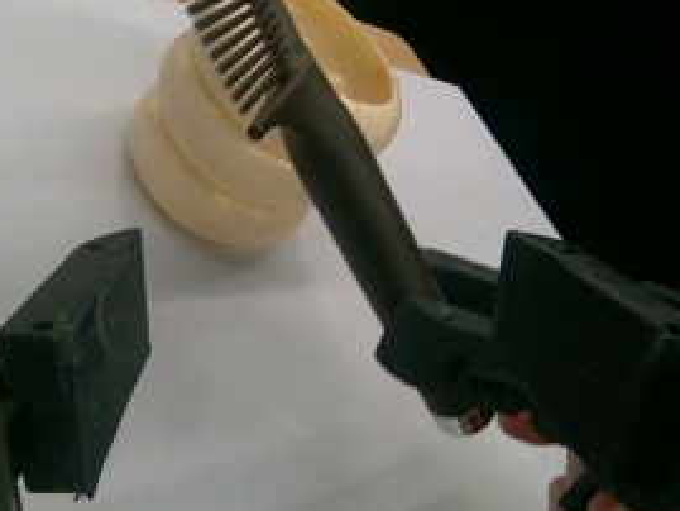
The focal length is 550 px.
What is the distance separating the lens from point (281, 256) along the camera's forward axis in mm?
299

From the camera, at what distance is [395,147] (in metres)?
0.463

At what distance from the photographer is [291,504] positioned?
22.1 cm

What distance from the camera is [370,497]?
0.822ft

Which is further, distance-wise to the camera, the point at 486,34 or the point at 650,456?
the point at 486,34

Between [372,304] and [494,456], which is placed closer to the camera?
[372,304]

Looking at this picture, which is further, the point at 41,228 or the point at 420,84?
the point at 420,84

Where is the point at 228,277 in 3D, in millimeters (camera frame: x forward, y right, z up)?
(264, -55, -11)

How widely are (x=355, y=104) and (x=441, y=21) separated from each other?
136.4 cm

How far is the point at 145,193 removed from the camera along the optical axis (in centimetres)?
25.7

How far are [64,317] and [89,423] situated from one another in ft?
0.054

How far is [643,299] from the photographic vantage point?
8.1 cm

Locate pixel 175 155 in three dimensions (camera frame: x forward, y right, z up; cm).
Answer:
(23.5, -7.3, 4.4)

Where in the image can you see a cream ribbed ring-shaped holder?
[236,173]

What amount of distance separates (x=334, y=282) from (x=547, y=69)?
1142 mm

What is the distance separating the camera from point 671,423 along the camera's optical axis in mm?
77

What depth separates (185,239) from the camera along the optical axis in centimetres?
25.9

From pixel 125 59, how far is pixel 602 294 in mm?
295
